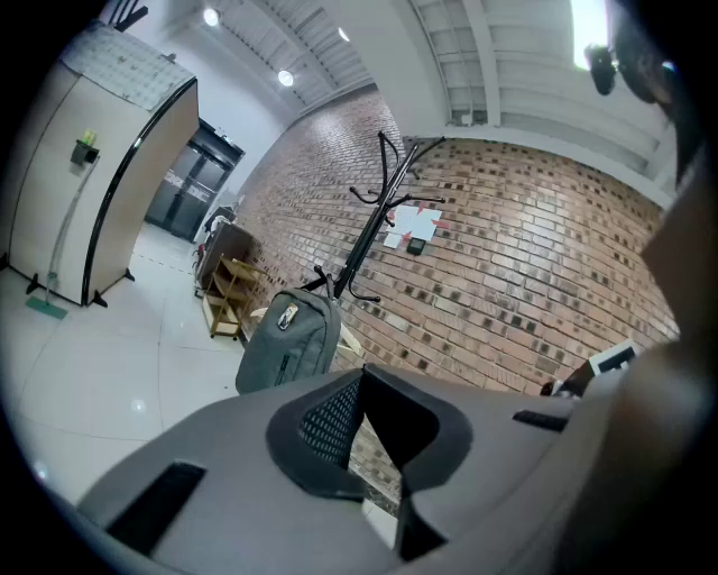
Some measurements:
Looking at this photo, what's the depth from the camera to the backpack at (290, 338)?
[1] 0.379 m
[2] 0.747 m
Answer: 1
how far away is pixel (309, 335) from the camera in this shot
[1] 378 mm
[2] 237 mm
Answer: 1
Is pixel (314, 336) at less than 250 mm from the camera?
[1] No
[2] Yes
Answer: 1
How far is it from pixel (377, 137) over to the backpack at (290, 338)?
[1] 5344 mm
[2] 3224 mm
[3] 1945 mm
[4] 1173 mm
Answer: 3
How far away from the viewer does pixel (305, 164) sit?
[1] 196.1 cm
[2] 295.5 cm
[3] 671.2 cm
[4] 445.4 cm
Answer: 1
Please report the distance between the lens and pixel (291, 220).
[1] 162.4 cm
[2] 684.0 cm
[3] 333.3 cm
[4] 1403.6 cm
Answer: 1
